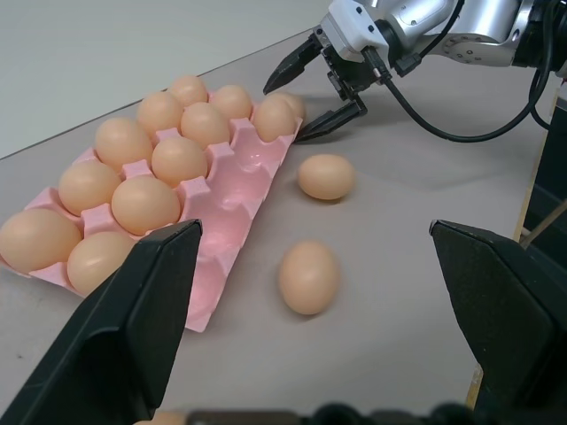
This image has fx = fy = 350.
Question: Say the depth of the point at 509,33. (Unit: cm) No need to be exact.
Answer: It's 28 cm away.

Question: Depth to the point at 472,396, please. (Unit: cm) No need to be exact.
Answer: 20 cm or so.

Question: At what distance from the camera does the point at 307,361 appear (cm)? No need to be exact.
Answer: Depth: 20 cm.

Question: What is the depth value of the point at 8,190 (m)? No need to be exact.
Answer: The camera is 0.26 m from the point at 8,190.

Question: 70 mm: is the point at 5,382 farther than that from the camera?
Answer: yes

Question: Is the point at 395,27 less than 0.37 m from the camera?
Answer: yes

